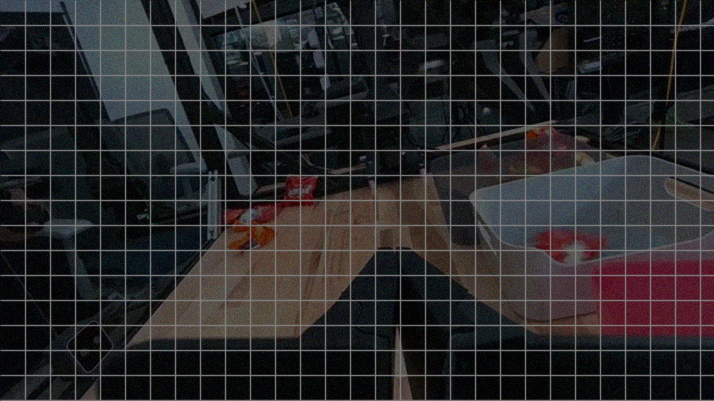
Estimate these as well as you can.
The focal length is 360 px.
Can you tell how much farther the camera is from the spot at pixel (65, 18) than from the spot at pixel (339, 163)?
approx. 863 mm
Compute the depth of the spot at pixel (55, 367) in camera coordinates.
approx. 369 mm
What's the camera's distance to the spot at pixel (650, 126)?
approx. 2824 mm
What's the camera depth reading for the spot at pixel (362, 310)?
approx. 67 mm
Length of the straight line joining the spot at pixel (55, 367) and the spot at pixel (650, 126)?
approx. 3633 mm
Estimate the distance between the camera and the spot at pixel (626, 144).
approx. 598 mm
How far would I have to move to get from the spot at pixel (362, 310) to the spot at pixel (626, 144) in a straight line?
approx. 697 mm
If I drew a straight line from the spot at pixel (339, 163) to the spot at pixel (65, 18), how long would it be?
approx. 2097 mm
